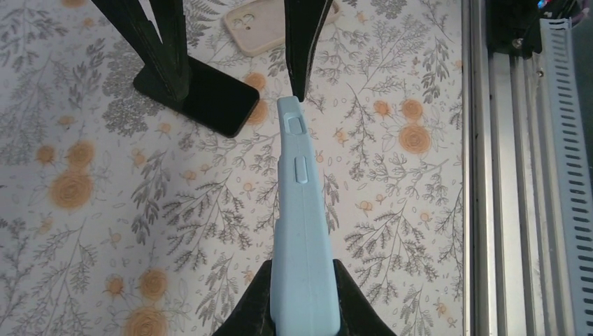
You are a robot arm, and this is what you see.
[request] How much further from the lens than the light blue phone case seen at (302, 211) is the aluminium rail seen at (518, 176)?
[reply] 27.7 centimeters
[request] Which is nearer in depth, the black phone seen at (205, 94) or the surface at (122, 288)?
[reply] The surface at (122, 288)
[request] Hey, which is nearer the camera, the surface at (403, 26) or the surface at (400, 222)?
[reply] The surface at (400, 222)
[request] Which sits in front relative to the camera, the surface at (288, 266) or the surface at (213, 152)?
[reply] The surface at (288, 266)
